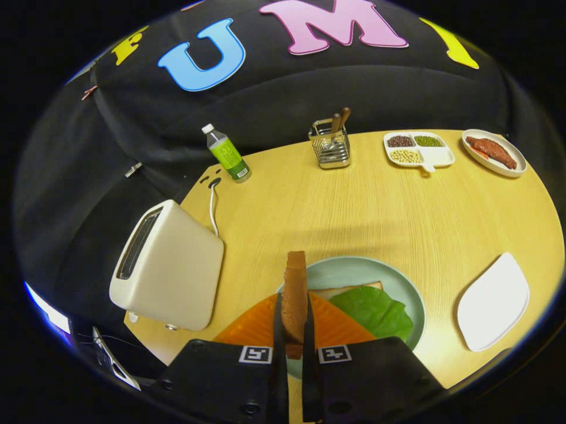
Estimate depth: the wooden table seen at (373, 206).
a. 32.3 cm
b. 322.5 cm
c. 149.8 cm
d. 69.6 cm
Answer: a
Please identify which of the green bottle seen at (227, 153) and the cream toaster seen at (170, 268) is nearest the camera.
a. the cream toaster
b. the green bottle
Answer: a
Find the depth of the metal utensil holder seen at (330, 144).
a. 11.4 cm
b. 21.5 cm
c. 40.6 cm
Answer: c
